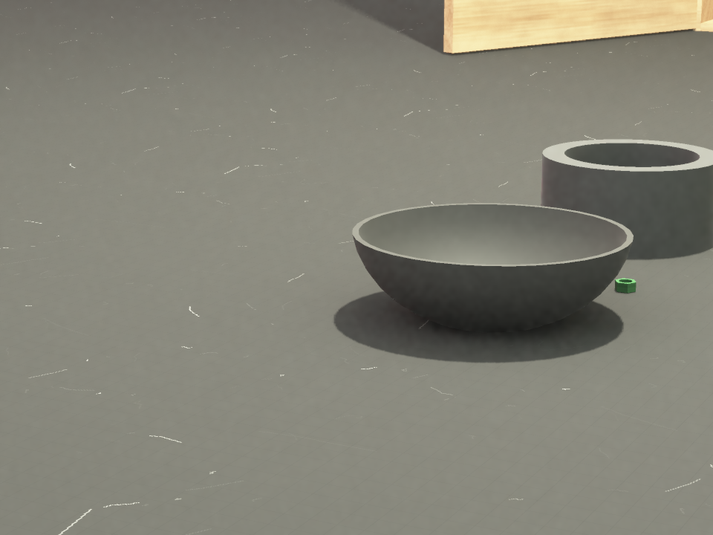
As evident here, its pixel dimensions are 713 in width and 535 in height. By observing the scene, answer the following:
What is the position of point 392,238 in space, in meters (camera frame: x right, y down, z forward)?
(0.018, -0.014, 0.849)

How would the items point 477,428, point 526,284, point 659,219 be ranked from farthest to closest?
1. point 659,219
2. point 526,284
3. point 477,428

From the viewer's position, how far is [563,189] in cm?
94.6

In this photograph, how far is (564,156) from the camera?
3.162 feet

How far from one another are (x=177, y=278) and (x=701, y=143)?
535mm

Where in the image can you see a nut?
(625, 285)

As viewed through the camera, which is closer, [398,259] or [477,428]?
[477,428]

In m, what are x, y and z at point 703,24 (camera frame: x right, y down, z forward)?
(0.410, -0.286, 2.020)

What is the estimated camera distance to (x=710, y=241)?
0.95 m

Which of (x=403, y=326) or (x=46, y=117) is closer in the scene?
(x=403, y=326)

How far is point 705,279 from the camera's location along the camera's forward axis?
0.89 meters

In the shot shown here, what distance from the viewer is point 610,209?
0.93 meters

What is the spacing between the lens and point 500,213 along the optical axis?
0.87 metres

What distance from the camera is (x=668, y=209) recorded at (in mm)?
928

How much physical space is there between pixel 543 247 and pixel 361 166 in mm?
348

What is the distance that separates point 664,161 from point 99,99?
64.1 centimetres

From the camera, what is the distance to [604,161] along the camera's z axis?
100.8cm

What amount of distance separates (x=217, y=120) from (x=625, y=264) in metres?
0.54
